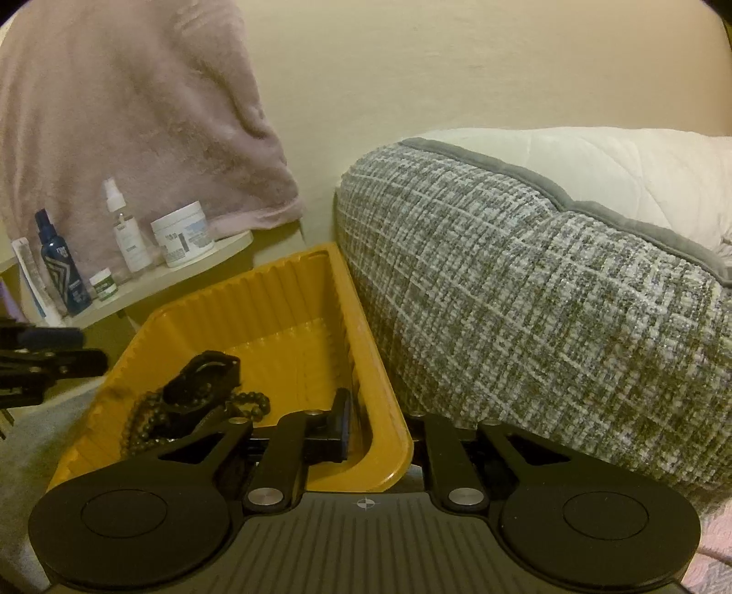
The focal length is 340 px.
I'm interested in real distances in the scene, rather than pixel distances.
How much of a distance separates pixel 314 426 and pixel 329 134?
41.7 cm

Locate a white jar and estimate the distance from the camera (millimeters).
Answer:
(183, 236), 319 millimeters

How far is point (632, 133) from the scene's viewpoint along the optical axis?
0.382m

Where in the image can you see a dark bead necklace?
(247, 405)

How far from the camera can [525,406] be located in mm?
123

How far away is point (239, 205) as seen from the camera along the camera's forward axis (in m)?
0.377

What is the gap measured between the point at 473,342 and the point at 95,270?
466 millimetres

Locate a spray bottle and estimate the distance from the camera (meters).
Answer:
(126, 233), 0.315 meters

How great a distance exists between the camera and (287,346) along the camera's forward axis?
12.38 inches

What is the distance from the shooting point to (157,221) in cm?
31.1

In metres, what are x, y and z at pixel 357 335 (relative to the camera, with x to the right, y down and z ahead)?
(-0.004, 0.008, 0.162)

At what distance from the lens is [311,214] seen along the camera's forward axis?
1.470ft

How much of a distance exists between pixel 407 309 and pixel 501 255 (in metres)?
0.064

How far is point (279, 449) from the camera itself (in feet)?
0.246

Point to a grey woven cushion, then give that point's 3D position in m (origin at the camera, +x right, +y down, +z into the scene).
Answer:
(526,311), at (0.064, -0.002, 0.127)

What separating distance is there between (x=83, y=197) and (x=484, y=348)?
47.8cm

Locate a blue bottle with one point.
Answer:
[59,270]

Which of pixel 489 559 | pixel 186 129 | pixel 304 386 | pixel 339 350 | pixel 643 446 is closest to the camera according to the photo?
pixel 489 559

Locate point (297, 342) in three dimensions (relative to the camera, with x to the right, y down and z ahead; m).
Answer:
(-0.065, 0.024, 0.316)

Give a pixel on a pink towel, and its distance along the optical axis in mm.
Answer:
(137,114), 289 mm

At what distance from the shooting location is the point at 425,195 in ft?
0.647

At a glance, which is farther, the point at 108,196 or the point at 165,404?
the point at 108,196

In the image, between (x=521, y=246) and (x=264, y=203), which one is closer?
(x=521, y=246)
